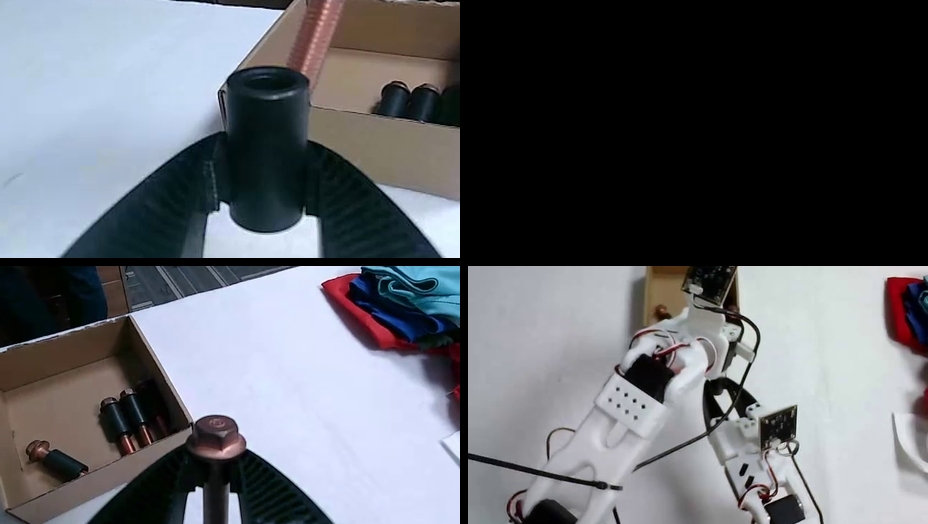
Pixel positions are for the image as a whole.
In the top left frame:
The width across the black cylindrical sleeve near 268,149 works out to 0.02 meters.
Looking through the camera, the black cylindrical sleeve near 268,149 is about 0.12 meters away.
